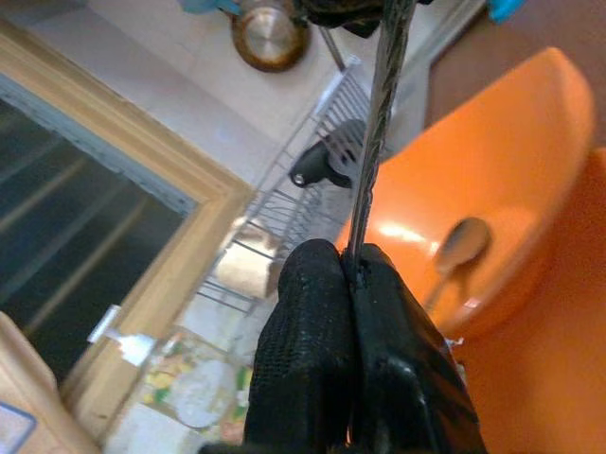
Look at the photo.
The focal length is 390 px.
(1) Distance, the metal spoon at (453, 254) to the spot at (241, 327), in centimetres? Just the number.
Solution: 39.0
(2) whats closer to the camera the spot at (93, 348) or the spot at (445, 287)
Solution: spot at (445, 287)
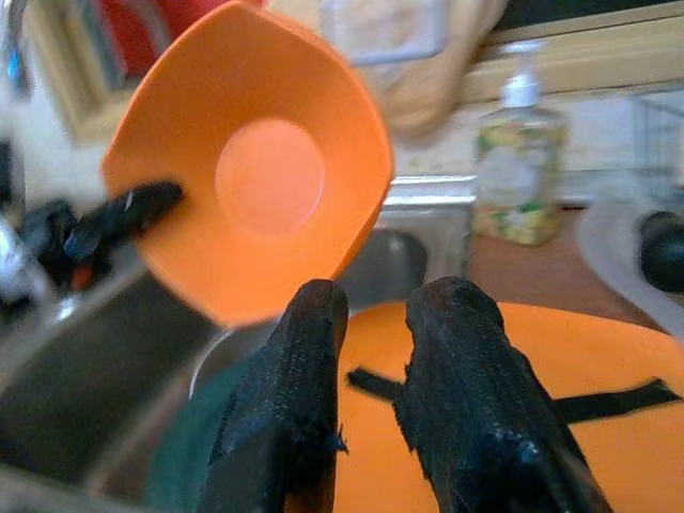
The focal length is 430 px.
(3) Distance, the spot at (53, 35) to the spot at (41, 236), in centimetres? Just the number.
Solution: 60.0
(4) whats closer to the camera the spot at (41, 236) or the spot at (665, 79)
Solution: spot at (41, 236)
